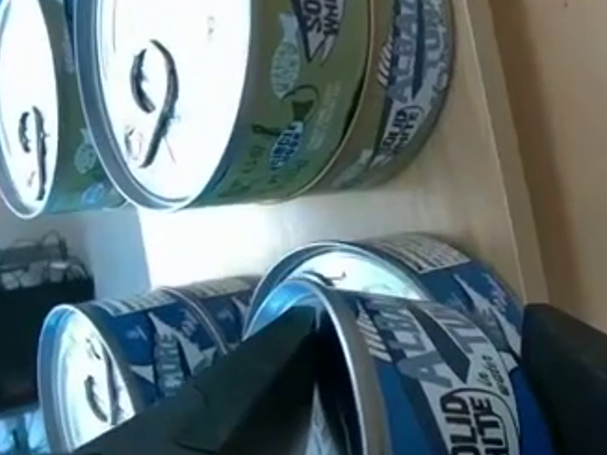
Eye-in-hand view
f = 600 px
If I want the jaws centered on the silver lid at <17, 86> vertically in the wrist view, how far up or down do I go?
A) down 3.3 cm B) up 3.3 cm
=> B
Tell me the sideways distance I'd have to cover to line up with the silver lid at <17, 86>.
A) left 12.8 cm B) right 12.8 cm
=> A
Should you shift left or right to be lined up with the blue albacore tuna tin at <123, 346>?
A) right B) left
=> B
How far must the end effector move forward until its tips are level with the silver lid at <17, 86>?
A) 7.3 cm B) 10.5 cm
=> B
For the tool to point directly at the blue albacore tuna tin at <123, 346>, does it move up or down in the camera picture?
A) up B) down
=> B
